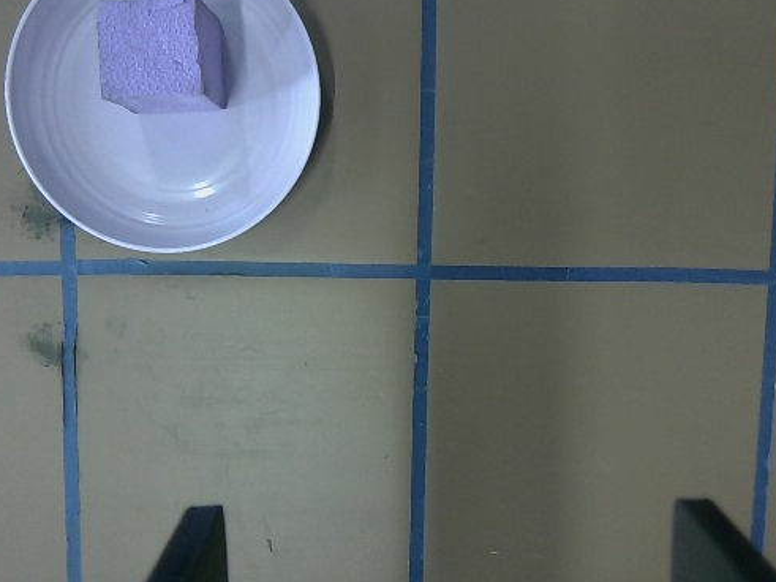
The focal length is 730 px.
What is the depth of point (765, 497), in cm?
51.2
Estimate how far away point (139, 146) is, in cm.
48.6
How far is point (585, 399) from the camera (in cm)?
50.6
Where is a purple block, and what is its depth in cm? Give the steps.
Location: (163, 41)
Opposite edges: (100, 57), (223, 50)
Span in pixels = sqrt((223 - 100)^2 + (57 - 50)^2) = 123 px
Real span ≈ 7.6 cm
Depth = focal length * real span / span in pixels = 730 * 7.6 / 123 = 45.1 cm
